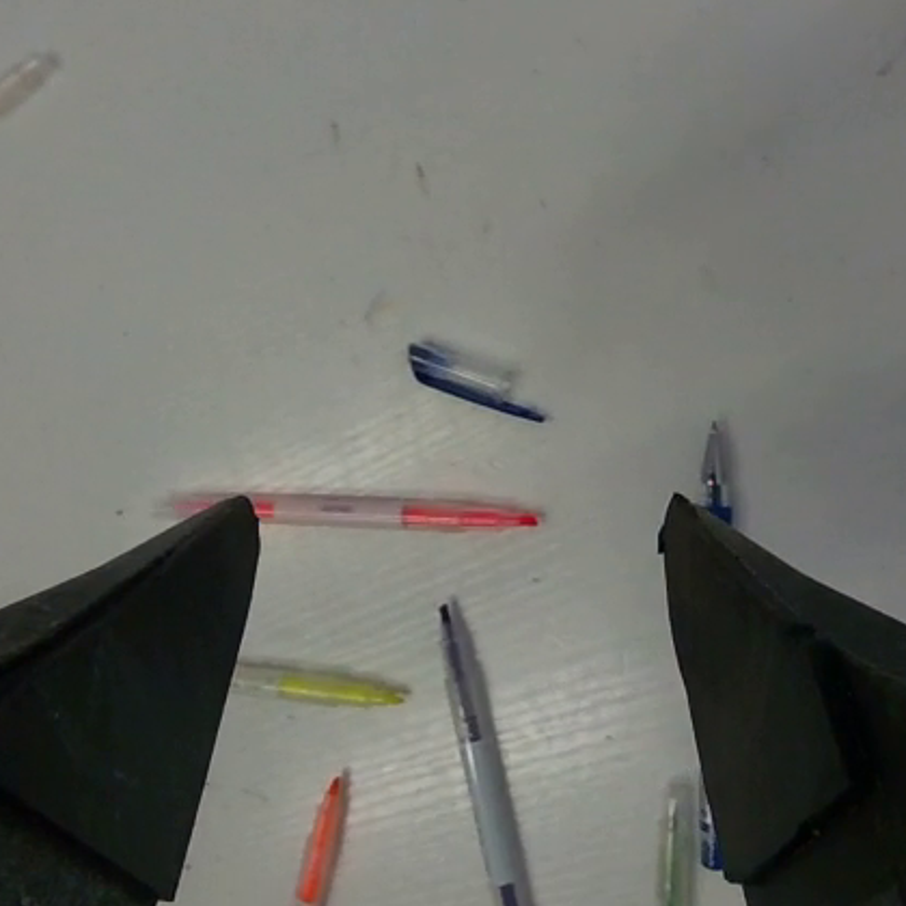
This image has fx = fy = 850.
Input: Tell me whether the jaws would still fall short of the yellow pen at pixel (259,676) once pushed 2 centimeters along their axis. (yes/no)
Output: yes
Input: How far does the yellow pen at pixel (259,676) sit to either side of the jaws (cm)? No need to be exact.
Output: left 8
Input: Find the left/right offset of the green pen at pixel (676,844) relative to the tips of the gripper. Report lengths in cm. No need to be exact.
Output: right 7
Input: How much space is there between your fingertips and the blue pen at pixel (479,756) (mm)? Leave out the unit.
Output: 165
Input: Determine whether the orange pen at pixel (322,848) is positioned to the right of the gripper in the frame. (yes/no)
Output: no
